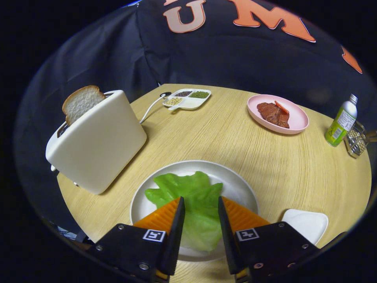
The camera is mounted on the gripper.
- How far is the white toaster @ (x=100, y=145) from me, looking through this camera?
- I'd estimate 198 mm.
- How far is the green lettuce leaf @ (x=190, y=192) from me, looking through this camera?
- I'd estimate 166 mm.
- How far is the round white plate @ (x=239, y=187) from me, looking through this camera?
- I'd estimate 182 mm.
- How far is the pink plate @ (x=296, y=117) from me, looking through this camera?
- I'd estimate 289 mm.
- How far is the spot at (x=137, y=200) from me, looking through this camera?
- I'd estimate 184 mm.
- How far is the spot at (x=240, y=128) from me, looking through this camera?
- I'd estimate 312 mm.
